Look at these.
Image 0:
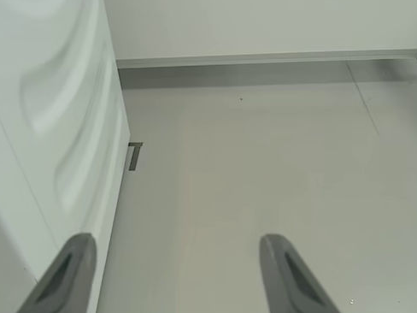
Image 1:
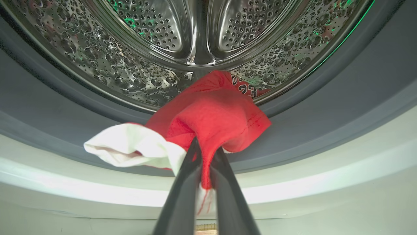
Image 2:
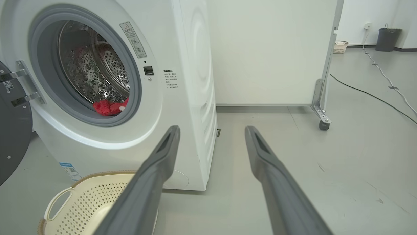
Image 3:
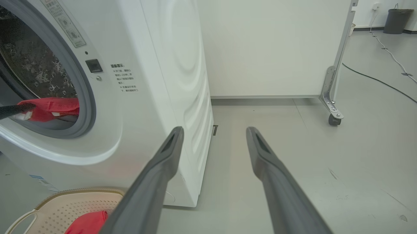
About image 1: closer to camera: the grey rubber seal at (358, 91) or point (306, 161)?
the grey rubber seal at (358, 91)

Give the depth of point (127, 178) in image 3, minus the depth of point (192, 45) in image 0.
-17.6 in

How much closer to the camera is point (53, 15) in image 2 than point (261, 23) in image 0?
19.0 in

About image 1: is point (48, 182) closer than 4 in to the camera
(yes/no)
no

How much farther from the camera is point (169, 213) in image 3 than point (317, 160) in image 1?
14.2 in

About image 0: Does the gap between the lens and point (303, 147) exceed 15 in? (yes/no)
yes

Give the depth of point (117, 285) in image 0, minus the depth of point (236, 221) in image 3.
3.0 in

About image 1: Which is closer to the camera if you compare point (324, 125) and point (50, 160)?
point (324, 125)

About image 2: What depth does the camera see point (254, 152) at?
roughly 3.6 in

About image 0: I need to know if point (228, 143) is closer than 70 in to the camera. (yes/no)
yes

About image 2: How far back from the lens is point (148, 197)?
roughly 2.4 in

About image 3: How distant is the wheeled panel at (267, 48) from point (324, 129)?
roughly 18.1 in

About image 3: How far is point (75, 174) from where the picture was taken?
roughly 18.2 in

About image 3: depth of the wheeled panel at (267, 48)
roughly 29.0 in

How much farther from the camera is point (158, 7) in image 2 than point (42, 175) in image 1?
6.3 in

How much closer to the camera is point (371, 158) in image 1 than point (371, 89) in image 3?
32.1 in

